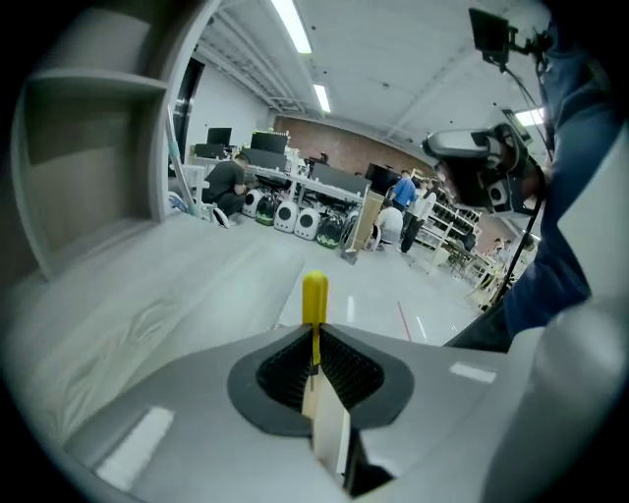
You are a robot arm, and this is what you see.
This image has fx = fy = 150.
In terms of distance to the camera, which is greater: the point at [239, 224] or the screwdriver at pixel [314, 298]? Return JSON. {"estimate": "point at [239, 224]"}
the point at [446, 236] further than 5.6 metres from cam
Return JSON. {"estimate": false}
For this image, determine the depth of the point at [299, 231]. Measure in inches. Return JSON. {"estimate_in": 80.9}
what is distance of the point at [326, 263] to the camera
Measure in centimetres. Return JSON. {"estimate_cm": 168.9}
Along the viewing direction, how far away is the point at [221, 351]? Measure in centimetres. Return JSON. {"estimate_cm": 6.2}
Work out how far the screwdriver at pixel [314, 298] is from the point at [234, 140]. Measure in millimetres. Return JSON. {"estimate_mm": 4656}
